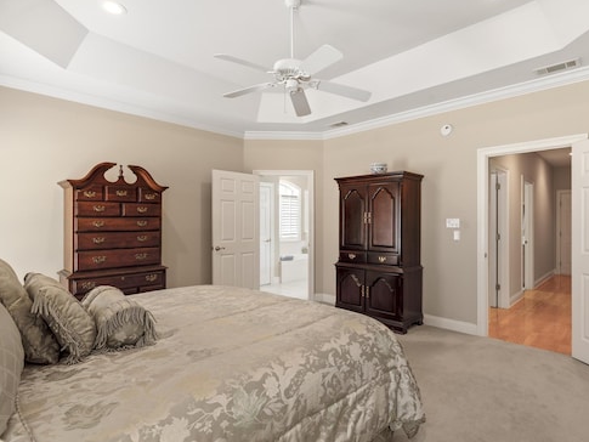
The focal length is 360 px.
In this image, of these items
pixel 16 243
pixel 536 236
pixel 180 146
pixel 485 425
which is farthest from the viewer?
pixel 536 236

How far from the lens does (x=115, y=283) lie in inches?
147

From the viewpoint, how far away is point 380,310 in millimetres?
4146

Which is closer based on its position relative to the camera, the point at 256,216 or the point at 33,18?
the point at 33,18

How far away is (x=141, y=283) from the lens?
3.92 m

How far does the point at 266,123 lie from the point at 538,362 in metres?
4.11

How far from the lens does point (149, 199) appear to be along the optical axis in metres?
4.05

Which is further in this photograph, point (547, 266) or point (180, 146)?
point (547, 266)

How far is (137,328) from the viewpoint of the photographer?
169 cm

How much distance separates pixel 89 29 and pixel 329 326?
10.9ft

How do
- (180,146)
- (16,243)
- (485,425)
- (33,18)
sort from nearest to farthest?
1. (485,425)
2. (33,18)
3. (16,243)
4. (180,146)

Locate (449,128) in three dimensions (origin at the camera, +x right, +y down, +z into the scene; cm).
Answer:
(181, -108, 405)

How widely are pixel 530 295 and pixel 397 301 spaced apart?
3.31m

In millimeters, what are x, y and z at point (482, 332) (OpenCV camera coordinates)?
(2060, 1212, 3810)

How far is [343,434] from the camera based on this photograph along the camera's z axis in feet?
5.27

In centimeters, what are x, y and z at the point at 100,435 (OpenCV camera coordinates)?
(-53, 59, 108)

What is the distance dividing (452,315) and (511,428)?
1999mm

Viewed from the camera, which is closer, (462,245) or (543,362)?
(543,362)

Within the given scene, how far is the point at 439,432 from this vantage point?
7.02ft

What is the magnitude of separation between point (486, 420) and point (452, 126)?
3043 millimetres

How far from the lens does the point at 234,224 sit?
16.4ft

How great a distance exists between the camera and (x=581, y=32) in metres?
2.49

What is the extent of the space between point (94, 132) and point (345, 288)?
132 inches
